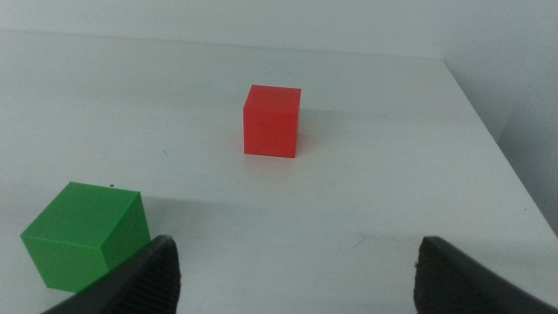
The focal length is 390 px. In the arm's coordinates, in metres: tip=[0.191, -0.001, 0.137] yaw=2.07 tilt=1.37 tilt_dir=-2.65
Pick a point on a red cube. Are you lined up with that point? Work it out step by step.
Red cube: pixel (271, 120)
Spot straight below the gripper: below the picture
Gap right in the picture: about -0.009 m
Gap up in the picture: about 0.238 m
Picture right, in the arm's axes = (cos(yaw), sin(yaw)) = (cos(2.07), sin(2.07)) = (-0.479, 0.878)
Picture up, in the arm's axes = (-sin(yaw), cos(yaw)) = (-0.878, -0.479)
Move = gap right * picture right + gap up * picture up = -0.009 * (-0.479, 0.878) + 0.238 * (-0.878, -0.479) = (-0.205, -0.122) m
Target = tip + move = (0.191, -0.001) + (-0.205, -0.122) = (-0.014, -0.123) m
Length of the move = sqrt((-0.205)^2 + (-0.122)^2) = 0.239 m
Lined up (within 0.02 m)? 0.239 >= 0.02, so no
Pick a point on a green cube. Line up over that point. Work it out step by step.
Green cube: pixel (85, 234)
Spot straight below the gripper: below the picture
Gap right in the picture: about -0.116 m
Gap up in the picture: about 0.090 m
Picture right, in the arm's axes = (cos(yaw), sin(yaw)) = (cos(2.07), sin(2.07)) = (-0.479, 0.878)
Picture up, in the arm's axes = (-sin(yaw), cos(yaw)) = (-0.878, -0.479)
Move = gap right * picture right + gap up * picture up = -0.116 * (-0.479, 0.878) + 0.090 * (-0.878, -0.479) = (-0.023, -0.145) m
Target = tip + move = (0.191, -0.001) + (-0.023, -0.145) = (0.168, -0.146) m
Length of the move = sqrt((-0.023)^2 + (-0.145)^2) = 0.147 m
Lined up before moving (within 0.02 m)? 0.147 >= 0.02, so no
